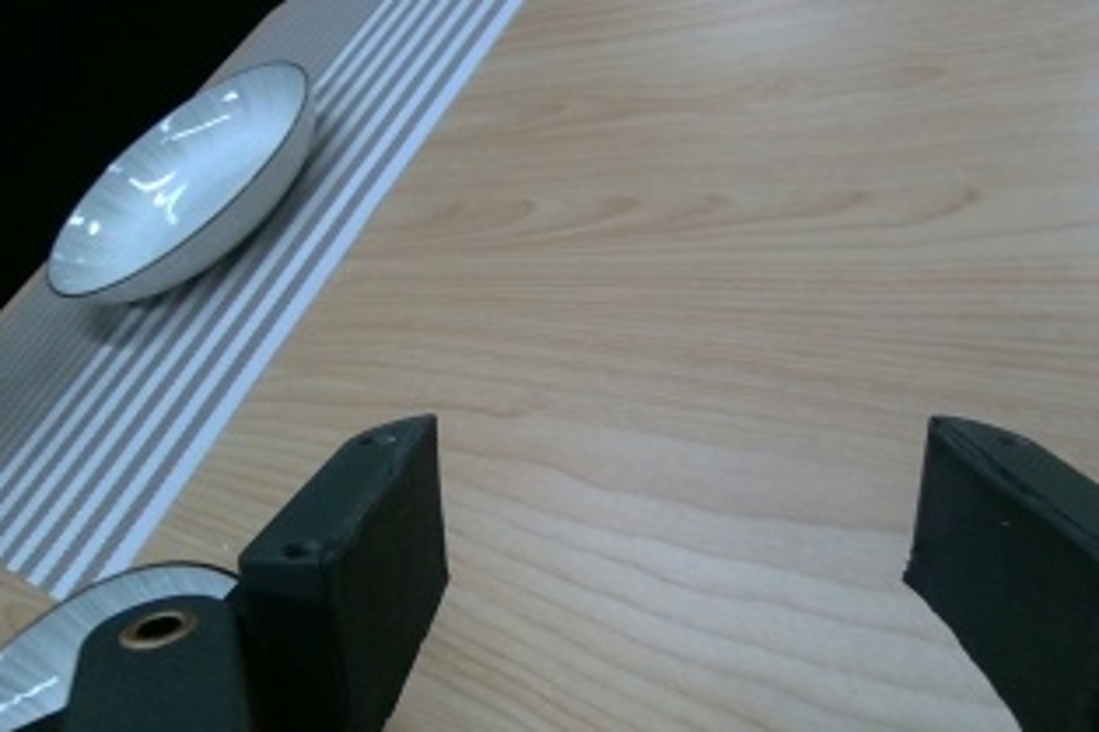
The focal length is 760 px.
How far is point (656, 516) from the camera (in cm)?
20.6
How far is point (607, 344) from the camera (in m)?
0.25
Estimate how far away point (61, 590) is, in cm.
30.3
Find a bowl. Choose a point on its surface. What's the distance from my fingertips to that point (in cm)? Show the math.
Where the fingertips would meet: pixel (678, 464), depth ≈ 11.2 cm
Bowl: pixel (201, 180), depth ≈ 46.8 cm
Forward = object depth - fingertip depth = 46.8 - 11.2 = 35.6 cm
Right of the fingertips ≈ -26.7 cm
Down from the fingertips ≈ -15.4 cm
Straight-line distance = √(forward² + right² + down²) = √(35.6² + (-26.7)² + (-15.4)²) = 47.1 cm
